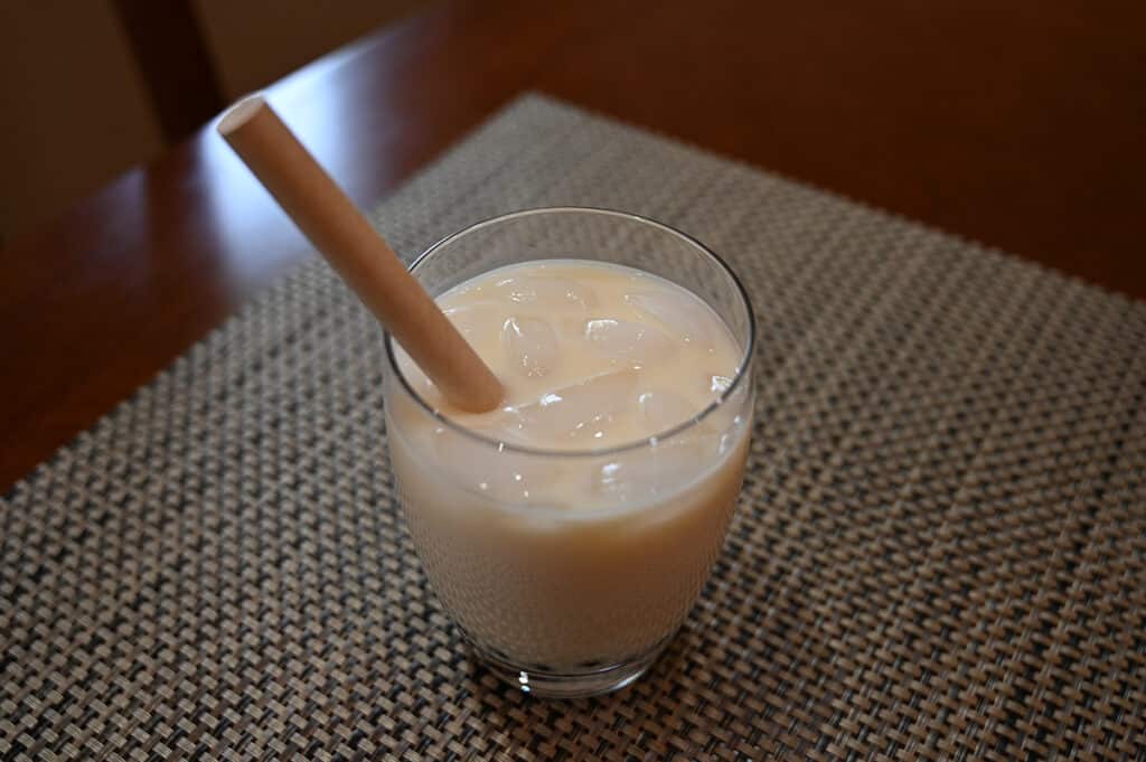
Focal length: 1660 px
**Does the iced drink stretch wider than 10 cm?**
nope

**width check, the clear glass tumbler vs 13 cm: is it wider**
nope

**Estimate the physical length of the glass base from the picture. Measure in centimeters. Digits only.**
4.3

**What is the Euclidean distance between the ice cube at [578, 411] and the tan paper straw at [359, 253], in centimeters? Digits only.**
6.5

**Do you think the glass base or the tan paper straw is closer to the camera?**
tan paper straw

